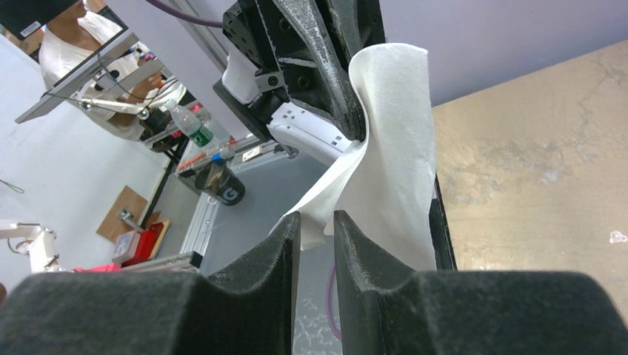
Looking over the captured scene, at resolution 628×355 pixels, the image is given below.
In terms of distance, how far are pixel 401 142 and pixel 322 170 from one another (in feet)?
1.828

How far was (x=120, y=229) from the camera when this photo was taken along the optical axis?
96.10 inches

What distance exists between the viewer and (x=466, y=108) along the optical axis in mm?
603

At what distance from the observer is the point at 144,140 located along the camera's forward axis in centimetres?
147.0

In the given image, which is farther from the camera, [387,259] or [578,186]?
[578,186]

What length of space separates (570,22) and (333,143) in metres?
0.469

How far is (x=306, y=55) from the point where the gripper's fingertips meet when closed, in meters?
0.084

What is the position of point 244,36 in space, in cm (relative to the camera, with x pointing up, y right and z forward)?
(12.9, -6.7, 28.2)

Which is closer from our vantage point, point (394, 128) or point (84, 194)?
point (394, 128)

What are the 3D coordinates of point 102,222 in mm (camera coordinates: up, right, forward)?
(-294, -1589, 2327)

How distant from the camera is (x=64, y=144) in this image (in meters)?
2.232

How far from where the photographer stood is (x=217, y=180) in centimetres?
71.7

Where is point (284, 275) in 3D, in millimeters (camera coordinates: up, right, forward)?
(-26, -10, 89)

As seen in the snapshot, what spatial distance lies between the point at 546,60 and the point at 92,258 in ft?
8.779

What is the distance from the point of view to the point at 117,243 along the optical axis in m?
2.377

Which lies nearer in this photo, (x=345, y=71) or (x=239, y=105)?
(x=345, y=71)

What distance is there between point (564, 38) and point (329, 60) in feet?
2.126

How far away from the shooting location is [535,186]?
44.9 cm

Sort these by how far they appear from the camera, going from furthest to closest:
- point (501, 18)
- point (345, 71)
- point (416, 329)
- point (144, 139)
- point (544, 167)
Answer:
1. point (144, 139)
2. point (501, 18)
3. point (544, 167)
4. point (345, 71)
5. point (416, 329)

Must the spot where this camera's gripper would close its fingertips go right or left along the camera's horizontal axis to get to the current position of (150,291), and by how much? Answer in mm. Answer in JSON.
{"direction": "left", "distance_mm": 16}

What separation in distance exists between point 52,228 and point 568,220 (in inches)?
102.72

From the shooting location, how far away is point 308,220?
5.53 inches

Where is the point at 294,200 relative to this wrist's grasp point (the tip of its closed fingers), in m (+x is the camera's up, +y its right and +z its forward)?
(-0.022, -0.052, 0.525)

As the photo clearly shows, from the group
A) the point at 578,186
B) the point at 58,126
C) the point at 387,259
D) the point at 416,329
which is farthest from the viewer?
the point at 58,126

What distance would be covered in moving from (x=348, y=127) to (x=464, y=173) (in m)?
0.459

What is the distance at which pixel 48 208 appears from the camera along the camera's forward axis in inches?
80.09

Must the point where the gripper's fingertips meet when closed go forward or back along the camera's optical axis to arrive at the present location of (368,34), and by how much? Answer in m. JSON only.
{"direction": "forward", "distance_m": 0.021}
